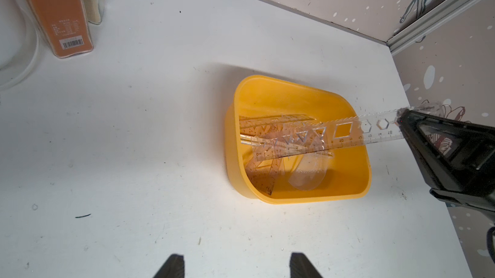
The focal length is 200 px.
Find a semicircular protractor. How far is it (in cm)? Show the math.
Location: (307, 174)
Edge pixels: (297, 164), (323, 179)
Apparent size = sqrt((323 - 297)^2 + (179 - 164)^2) = 30 px
Actual size: about 5.5 cm
Depth = focal length * actual size / apparent size = 200 * 5.5 / 30 = 36.7 cm
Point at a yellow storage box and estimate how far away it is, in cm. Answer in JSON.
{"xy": [290, 86], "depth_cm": 31.3}
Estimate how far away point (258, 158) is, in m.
0.32
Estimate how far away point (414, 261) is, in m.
0.43
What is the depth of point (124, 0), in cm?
30.0
